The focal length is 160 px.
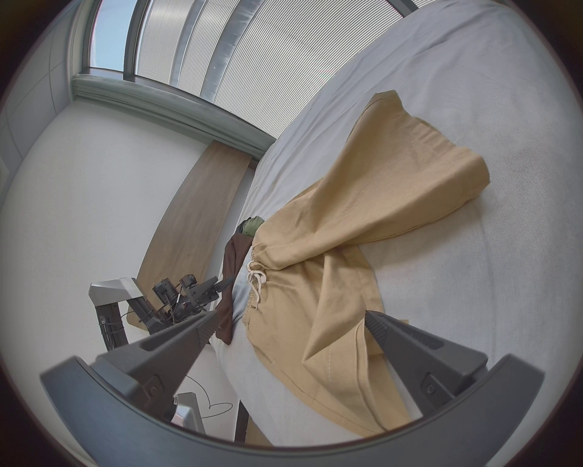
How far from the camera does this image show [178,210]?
89.7 cm

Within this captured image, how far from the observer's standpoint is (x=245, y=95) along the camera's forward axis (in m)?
0.914

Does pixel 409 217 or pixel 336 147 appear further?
pixel 336 147

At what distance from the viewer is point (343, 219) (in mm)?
195

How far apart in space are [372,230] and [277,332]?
242 millimetres

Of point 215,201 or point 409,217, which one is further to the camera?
point 215,201

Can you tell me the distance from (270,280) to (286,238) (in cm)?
11.9

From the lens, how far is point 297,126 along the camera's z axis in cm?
75.0

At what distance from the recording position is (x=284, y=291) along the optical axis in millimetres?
290

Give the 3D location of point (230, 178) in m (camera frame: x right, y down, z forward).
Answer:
(-0.474, -0.432, 1.160)

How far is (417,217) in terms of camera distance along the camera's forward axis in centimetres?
11.8

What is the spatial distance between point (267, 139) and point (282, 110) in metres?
0.264

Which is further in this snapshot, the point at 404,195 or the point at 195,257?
the point at 195,257

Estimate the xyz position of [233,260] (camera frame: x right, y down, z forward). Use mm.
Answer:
(-215, 98, 560)

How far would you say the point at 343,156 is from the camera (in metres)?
0.203

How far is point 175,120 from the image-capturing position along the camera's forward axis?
953 mm

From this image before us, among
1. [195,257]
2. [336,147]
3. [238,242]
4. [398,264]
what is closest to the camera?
[398,264]

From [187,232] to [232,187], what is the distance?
0.476 metres

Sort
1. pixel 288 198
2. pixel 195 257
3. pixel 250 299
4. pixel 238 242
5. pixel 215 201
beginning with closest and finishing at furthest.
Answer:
1. pixel 250 299
2. pixel 288 198
3. pixel 238 242
4. pixel 195 257
5. pixel 215 201

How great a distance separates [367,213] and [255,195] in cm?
79.0

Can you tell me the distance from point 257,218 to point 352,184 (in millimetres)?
416

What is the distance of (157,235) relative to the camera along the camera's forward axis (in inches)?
31.04

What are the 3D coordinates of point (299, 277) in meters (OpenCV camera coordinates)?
(0.014, 0.071, 0.252)
